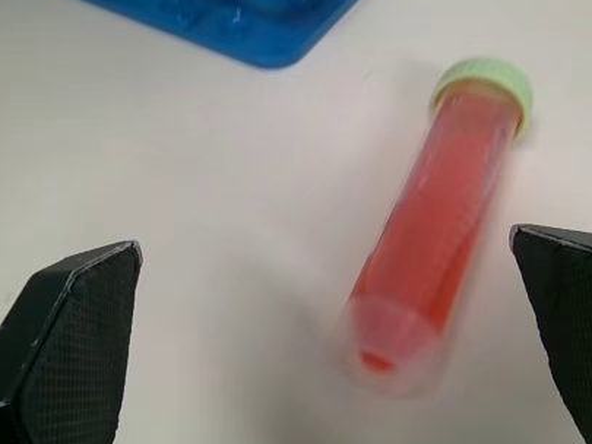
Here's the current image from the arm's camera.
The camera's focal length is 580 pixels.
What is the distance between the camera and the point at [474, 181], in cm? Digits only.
17.5
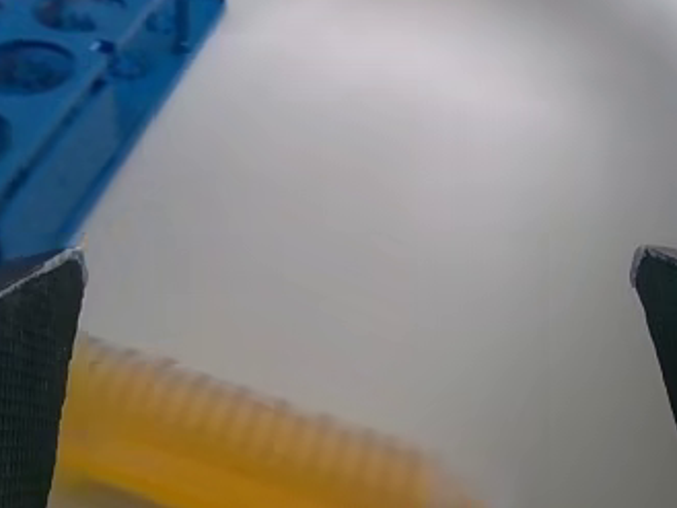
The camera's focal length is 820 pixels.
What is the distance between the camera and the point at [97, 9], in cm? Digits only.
23.7
